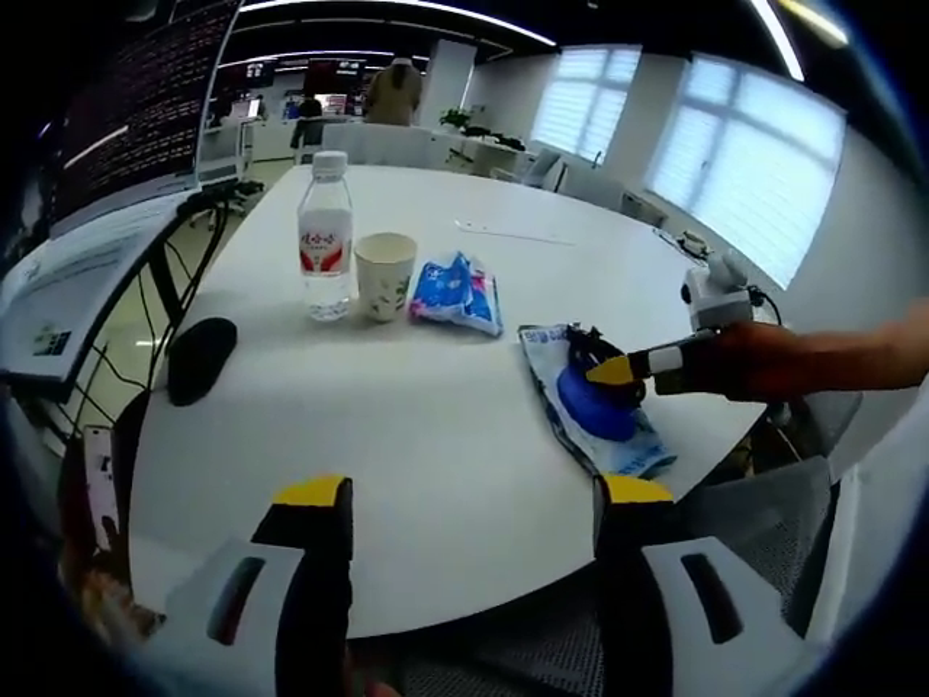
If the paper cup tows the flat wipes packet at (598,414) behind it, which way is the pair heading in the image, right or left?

left

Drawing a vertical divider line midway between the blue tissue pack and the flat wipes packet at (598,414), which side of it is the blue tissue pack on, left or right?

left

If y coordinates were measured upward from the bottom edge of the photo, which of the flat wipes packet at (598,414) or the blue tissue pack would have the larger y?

the blue tissue pack

